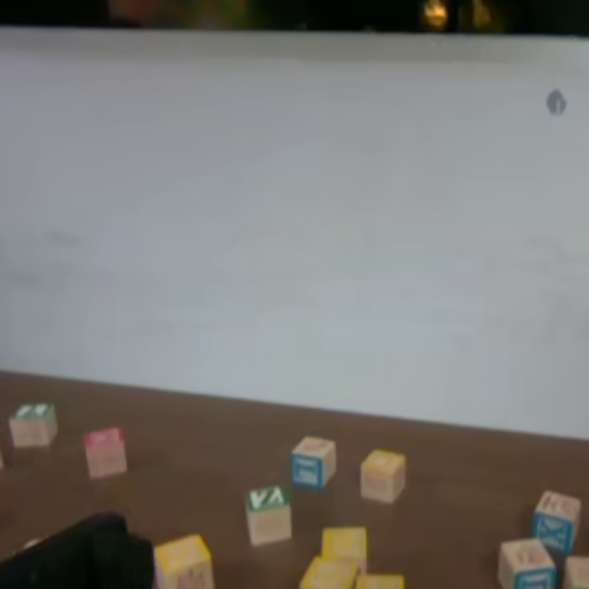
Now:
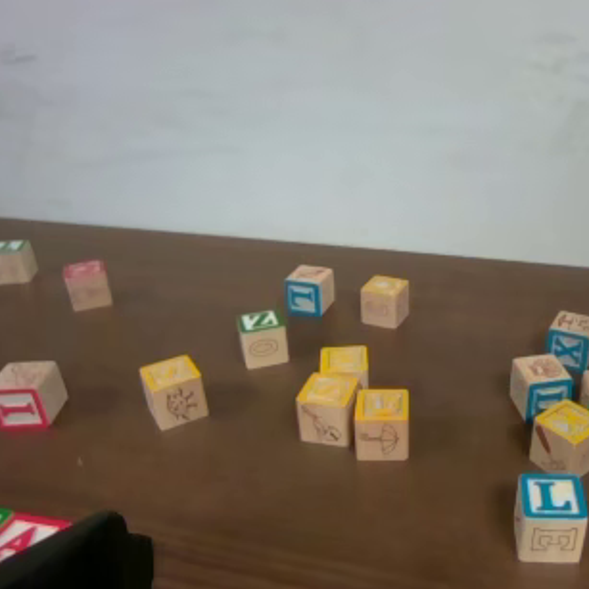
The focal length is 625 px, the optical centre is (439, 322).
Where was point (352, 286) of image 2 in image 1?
[352, 459]
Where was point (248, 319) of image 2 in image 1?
[255, 496]
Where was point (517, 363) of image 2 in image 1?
[504, 548]
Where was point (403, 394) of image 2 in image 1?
[399, 581]
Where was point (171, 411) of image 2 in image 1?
out of view
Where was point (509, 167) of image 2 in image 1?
[498, 347]
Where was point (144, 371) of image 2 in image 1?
[158, 551]
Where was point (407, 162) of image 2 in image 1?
[406, 339]
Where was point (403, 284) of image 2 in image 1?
[400, 460]
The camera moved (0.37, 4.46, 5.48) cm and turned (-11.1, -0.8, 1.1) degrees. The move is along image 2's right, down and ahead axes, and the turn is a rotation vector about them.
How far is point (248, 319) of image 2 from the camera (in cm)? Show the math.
Match in image 1: (255, 496)
Lens distortion: small
Without the rotation = (255, 496) rotated by (11.1, 0.8, -1.1) degrees = (273, 374)
Parallax in y = 374 - 319 = 55 px
Pixels from centre = 374 - 322 = 52 px
Depth = (focal length * move down - pixels from centre * move ahead) / parallax = (625 * 4.46 - 52 * 5.48) / 55 = (2787.5 - 284.96) / 55 = 2502.54 / 55 = 45.5 cm
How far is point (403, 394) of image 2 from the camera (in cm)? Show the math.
Match in image 1: (399, 581)
Lens distortion: small
Without the rotation = (399, 581) rotated by (11.1, 0.8, -1.1) degrees = (413, 449)
Parallax in y = 449 - 394 = 55 px
Pixels from centre = 449 - 322 = 127 px
Depth = (focal length * move down - pixels from centre * move ahead) / parallax = (625 * 4.46 - 127 * 5.48) / 55 = (2787.5 - 695.96) / 55 = 2091.54 / 55 = 38.0 cm
